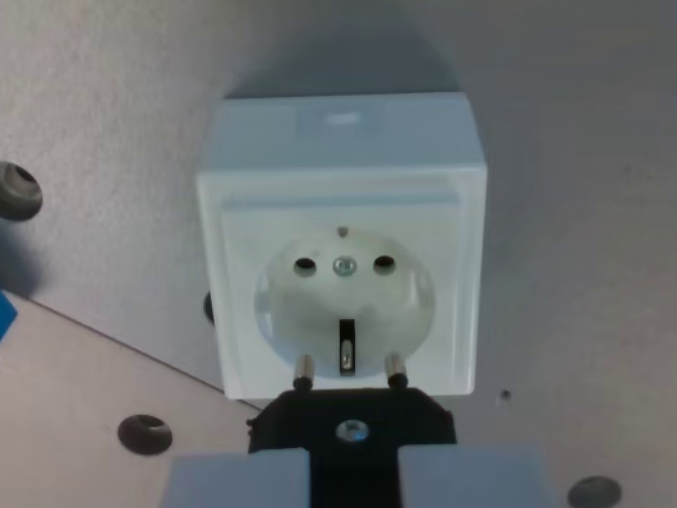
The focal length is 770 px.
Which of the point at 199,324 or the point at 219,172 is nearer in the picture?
the point at 219,172

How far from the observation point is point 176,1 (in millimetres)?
186

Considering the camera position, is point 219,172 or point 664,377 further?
point 664,377

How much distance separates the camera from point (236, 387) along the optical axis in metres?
0.184

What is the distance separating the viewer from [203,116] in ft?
0.657

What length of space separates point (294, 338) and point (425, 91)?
6.9cm

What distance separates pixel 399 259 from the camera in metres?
0.182

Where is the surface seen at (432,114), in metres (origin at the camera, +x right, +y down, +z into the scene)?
(0.021, -0.032, 0.182)

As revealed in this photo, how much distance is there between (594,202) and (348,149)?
0.261ft

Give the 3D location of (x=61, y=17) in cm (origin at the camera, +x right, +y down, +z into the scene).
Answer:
(-6.6, -5.7, 18.9)

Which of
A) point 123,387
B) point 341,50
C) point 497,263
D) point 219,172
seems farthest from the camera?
point 123,387

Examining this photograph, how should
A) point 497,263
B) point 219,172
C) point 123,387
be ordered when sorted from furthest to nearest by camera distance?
1. point 123,387
2. point 497,263
3. point 219,172

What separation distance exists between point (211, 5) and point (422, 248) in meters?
0.078

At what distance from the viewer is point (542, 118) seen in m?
0.198

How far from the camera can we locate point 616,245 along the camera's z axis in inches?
8.53

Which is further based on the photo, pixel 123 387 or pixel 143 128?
pixel 123 387

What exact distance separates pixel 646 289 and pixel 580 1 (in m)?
0.085

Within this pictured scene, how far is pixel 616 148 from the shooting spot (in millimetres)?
202

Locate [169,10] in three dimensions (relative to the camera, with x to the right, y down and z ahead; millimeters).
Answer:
(-40, -58, 187)

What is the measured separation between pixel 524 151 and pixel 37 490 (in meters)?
0.197

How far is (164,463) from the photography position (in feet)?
0.860

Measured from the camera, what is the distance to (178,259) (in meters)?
0.222

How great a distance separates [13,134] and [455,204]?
0.120m
